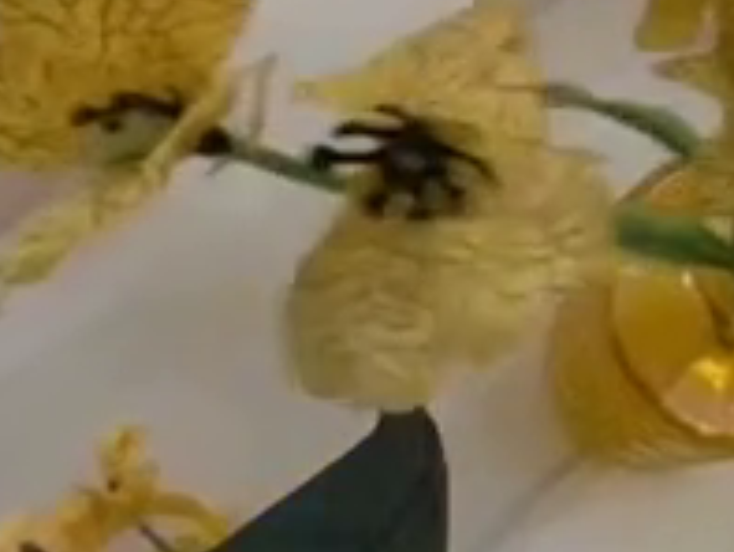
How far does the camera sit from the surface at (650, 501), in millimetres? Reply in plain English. The surface at (650, 501) is at a depth of 329 mm.
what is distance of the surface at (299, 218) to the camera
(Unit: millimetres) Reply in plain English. The surface at (299, 218) lies at roughly 342 mm from the camera.
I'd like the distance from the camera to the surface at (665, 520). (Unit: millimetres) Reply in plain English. The surface at (665, 520) has a depth from the camera of 327 mm.
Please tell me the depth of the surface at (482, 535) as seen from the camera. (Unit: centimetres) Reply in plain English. From the viewpoint of this photo, the surface at (482, 535) is 32.1 cm away.
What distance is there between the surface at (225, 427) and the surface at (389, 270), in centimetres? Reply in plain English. As the crow flies, the surface at (225, 427) to the surface at (389, 270) is 23.8 cm.
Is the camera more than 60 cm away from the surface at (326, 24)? no
